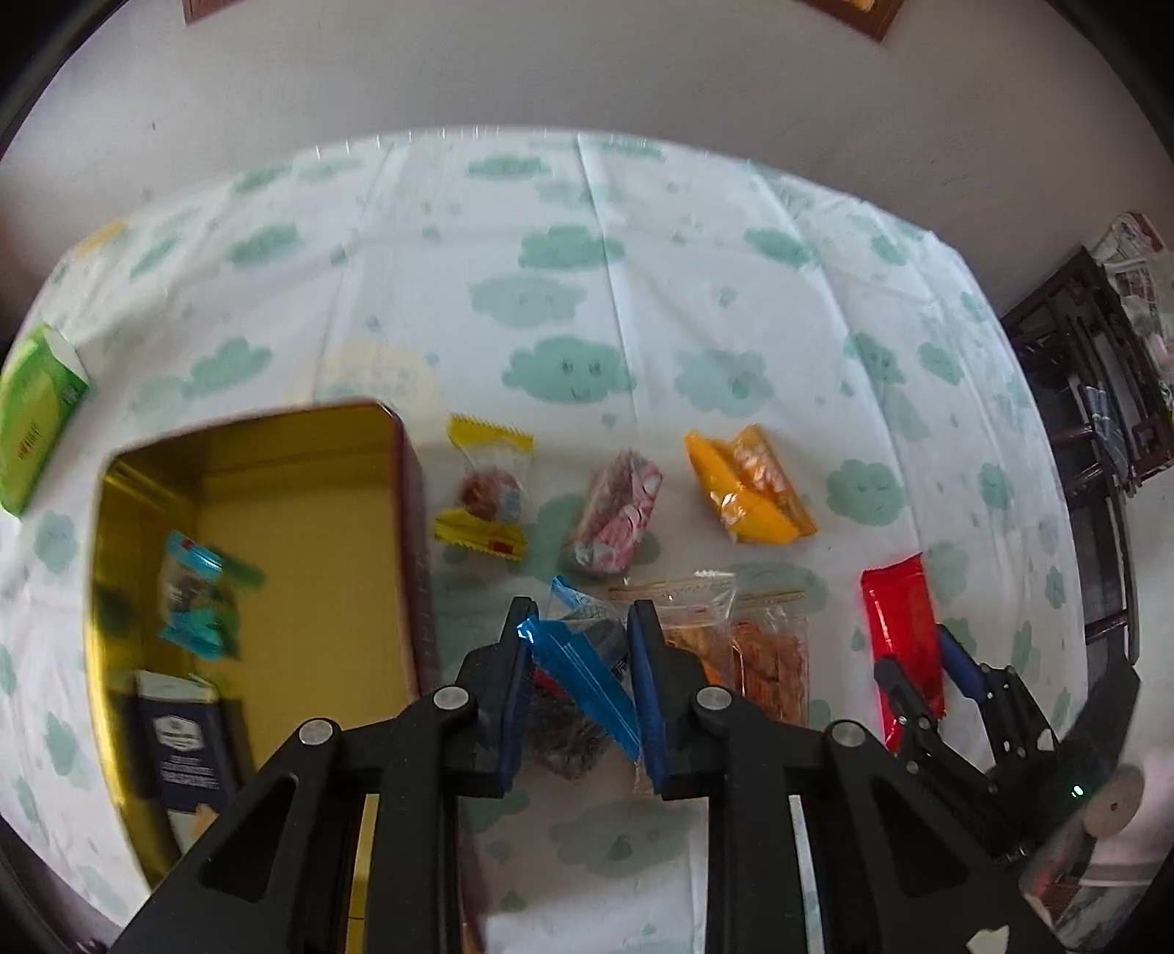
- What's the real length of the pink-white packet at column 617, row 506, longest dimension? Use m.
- 0.054 m
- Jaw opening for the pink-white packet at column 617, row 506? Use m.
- 0.027 m
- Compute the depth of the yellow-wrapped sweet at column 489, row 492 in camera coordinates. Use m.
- 0.183 m
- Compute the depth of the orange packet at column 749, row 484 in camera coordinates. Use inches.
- 7.6 in
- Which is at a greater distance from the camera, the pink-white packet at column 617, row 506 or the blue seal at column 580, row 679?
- the pink-white packet
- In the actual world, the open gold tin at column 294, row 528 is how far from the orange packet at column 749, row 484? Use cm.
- 21.4 cm
